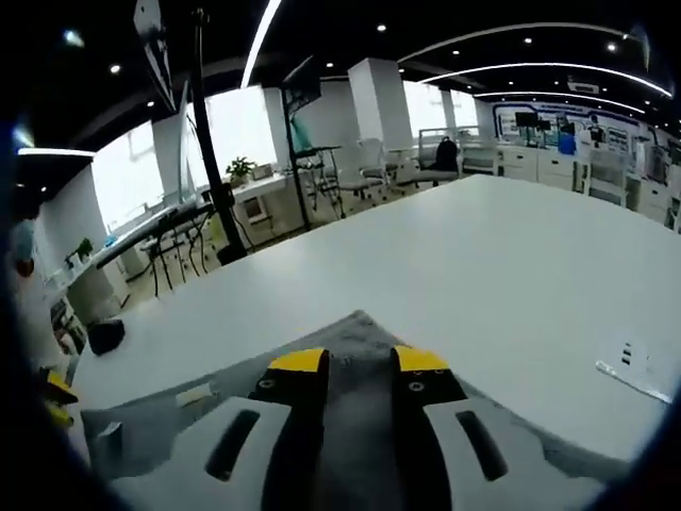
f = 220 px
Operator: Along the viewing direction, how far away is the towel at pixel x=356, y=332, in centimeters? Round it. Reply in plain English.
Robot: 18 cm, roughly.
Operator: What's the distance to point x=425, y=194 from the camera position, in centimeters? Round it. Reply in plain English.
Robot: The depth is 53 cm.
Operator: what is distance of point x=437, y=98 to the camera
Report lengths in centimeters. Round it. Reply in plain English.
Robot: About 479 cm from the camera.
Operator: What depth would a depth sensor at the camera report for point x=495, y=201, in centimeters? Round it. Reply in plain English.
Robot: Close to 41 cm.
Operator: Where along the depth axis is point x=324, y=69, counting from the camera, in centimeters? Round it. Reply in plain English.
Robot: 354 cm from the camera.
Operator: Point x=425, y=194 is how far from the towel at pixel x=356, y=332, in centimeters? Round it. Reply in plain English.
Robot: About 44 cm.
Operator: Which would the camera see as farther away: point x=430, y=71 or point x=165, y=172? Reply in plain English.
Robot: Point x=430, y=71.
